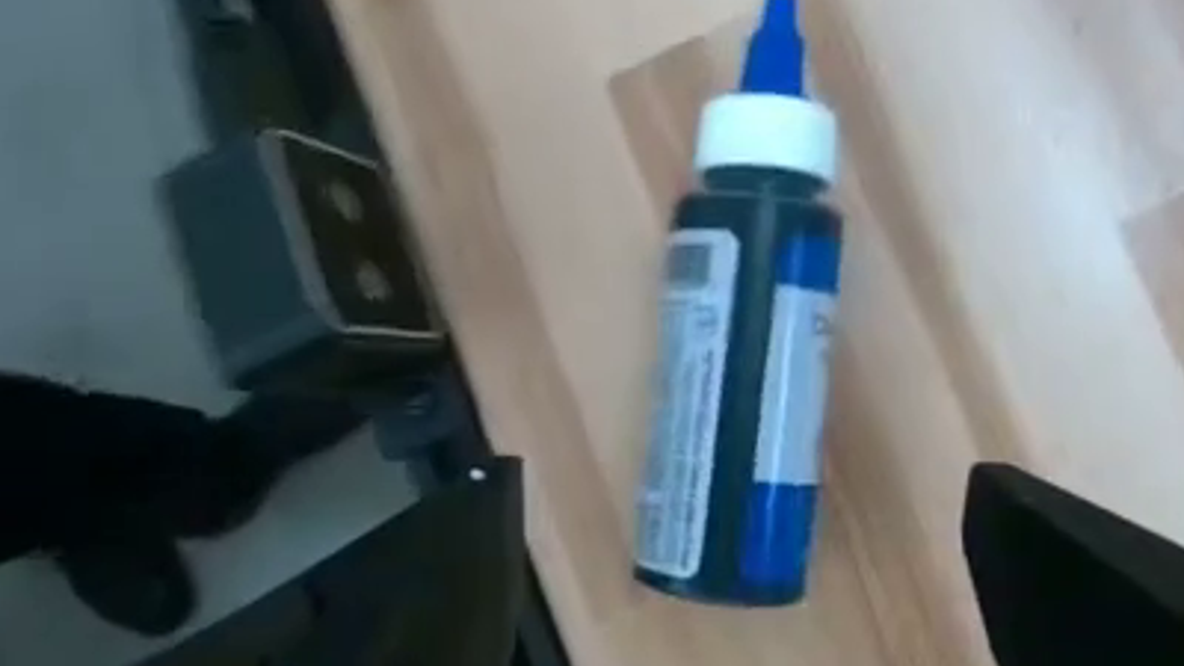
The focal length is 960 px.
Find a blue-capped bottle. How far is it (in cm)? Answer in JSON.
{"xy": [747, 395], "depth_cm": 18.0}
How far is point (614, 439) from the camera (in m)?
0.219
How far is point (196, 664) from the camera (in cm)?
6.2
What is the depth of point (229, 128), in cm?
19.5
